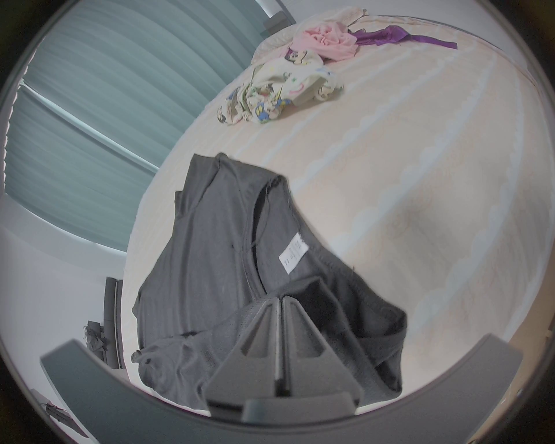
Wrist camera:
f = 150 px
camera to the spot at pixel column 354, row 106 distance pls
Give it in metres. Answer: About 0.150 m.
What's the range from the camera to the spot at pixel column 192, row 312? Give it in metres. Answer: About 0.175 m.
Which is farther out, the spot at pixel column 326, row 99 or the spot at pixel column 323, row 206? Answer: The spot at pixel column 326, row 99.
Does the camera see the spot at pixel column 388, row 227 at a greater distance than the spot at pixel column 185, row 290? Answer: No.
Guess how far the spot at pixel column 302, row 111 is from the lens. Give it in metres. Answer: About 0.199 m.
